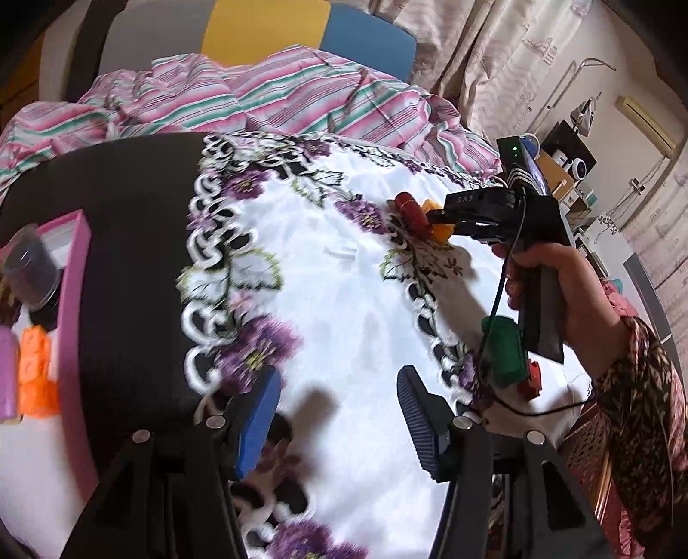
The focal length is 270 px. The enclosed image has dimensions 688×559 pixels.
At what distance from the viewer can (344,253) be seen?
0.780 feet

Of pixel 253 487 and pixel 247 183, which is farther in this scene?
pixel 247 183

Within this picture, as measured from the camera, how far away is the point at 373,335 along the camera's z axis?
0.651ft

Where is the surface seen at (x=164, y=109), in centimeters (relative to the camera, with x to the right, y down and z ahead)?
(-35.6, -39.3, 34.5)

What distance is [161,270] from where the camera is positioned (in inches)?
6.61

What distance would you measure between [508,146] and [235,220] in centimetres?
27.6

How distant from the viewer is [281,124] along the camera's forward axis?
0.49 m

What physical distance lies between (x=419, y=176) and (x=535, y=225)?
299 millimetres

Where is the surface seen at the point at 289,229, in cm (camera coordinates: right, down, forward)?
(-4.4, -6.5, 23.1)

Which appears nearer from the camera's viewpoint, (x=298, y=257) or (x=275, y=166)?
(x=298, y=257)

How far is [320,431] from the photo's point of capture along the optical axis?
0.15 meters

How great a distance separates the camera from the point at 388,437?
0.16m

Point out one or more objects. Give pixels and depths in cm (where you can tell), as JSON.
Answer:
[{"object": "pink tray", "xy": [71, 323]}, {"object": "red cylinder", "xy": [411, 211], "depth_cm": 30.7}, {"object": "orange block", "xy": [37, 374]}, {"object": "dark cup", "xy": [28, 267]}, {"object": "striped pink fabric", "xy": [258, 99], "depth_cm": 45.2}, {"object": "black tabletop", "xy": [129, 241], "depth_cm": 17.0}]

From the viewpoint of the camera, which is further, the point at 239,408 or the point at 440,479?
the point at 239,408

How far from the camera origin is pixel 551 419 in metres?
0.21

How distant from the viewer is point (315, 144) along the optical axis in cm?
35.0

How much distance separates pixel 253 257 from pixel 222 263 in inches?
1.00

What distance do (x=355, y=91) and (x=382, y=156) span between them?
244 mm
